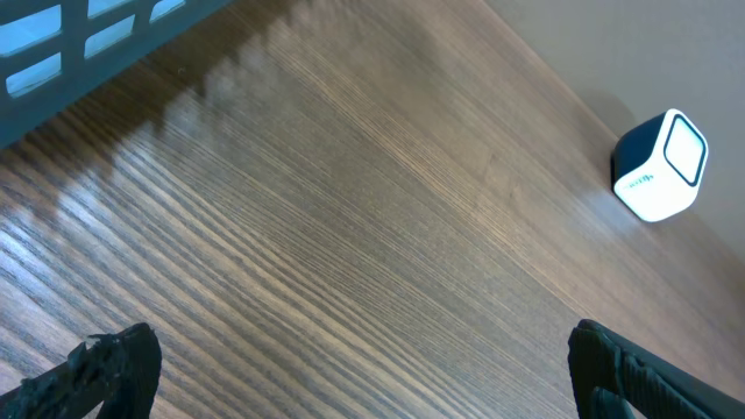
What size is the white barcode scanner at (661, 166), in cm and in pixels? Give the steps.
True size ≈ 13.8 cm
Edge pixels: (614, 191), (705, 144)
Size in the image = √((705 - 614)² + (191 - 144)²) = 102 px
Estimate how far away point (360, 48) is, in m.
0.33
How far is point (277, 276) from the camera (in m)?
0.20
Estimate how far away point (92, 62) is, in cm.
16.5
